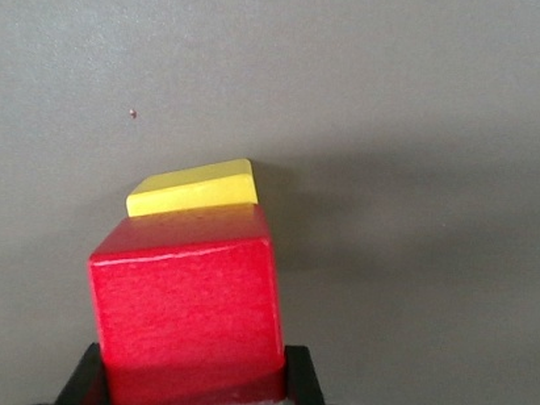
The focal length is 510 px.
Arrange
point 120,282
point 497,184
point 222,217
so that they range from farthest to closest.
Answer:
point 497,184 > point 222,217 > point 120,282

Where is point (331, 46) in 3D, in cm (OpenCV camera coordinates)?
(2.7, -6.9, 22.3)

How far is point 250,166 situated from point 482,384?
0.166m

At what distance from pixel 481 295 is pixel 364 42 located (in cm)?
13.3

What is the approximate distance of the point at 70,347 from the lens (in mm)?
247

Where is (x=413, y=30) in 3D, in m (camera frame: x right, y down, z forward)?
(0.062, -0.075, 0.225)

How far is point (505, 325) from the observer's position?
0.260 m

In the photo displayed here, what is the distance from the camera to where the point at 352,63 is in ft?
0.741

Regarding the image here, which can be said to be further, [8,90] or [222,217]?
[8,90]

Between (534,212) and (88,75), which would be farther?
(534,212)

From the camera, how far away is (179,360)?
0.140 m

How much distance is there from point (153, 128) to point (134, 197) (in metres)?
0.050

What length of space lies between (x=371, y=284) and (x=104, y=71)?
0.520 ft

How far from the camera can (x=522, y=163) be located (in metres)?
0.243

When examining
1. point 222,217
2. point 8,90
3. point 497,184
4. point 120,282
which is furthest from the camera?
point 497,184

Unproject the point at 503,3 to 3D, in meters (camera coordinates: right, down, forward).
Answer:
(0.102, -0.087, 0.225)

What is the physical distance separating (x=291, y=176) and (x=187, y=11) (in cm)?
8.6

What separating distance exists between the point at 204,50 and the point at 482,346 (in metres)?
0.196

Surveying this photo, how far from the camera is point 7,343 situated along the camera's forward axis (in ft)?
0.802

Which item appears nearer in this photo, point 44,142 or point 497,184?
point 44,142

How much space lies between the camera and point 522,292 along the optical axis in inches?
10.11

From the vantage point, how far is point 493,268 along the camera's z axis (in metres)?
0.253

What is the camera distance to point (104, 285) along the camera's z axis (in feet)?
0.444
